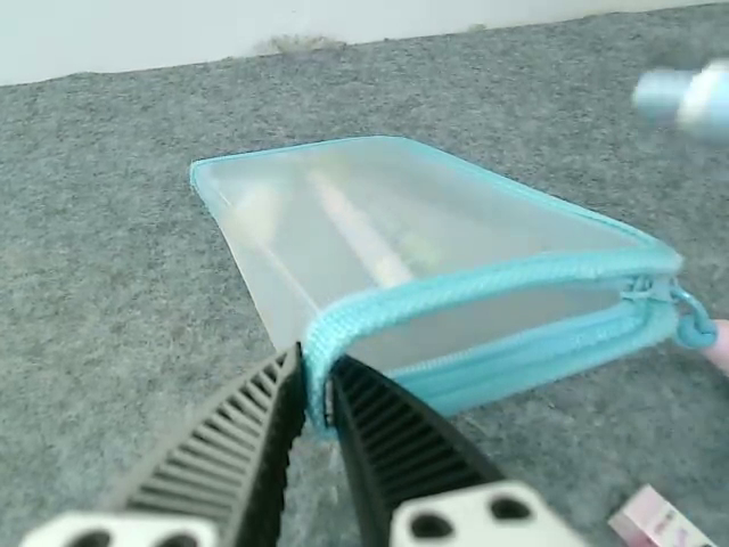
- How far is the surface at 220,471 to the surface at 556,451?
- 160 mm
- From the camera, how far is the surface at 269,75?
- 414 mm
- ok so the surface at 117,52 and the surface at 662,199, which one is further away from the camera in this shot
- the surface at 117,52
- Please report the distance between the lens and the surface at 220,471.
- 84 mm
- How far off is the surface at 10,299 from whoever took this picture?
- 278 mm
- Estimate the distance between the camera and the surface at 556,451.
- 204 mm
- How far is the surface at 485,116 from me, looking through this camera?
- 364 mm
